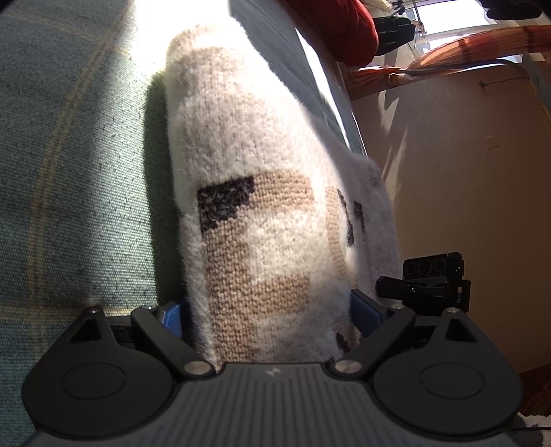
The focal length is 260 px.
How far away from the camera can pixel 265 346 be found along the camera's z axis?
0.096 meters

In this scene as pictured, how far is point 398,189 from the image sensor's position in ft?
5.080

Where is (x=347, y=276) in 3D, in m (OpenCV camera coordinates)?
(0.042, 0.026, 0.139)

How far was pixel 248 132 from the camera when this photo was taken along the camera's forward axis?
0.349 feet

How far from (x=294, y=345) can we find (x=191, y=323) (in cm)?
4.9

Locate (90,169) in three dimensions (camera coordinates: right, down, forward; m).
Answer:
(-0.083, -0.028, 0.092)

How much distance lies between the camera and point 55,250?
7.4 cm

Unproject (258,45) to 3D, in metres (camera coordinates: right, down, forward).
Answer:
(-0.018, -0.236, 0.262)

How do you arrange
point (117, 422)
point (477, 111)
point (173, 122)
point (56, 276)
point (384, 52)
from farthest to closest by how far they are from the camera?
point (384, 52) > point (477, 111) > point (173, 122) > point (56, 276) > point (117, 422)

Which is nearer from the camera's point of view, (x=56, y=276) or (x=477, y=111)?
(x=56, y=276)

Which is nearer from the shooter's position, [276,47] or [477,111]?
[276,47]

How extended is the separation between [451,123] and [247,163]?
1869 millimetres

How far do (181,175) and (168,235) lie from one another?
0.034 meters

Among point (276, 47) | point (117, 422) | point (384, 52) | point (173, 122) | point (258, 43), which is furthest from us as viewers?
point (384, 52)

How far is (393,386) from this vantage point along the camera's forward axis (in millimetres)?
50

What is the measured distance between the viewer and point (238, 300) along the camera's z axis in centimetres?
9.9

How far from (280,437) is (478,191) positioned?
1782 mm

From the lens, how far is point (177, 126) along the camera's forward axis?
0.358 ft

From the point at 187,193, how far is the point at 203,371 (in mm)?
75

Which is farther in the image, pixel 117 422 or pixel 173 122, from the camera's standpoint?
pixel 173 122

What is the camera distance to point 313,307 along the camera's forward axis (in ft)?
0.352

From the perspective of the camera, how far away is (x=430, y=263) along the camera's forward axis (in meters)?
0.304

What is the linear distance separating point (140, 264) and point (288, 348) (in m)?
0.076
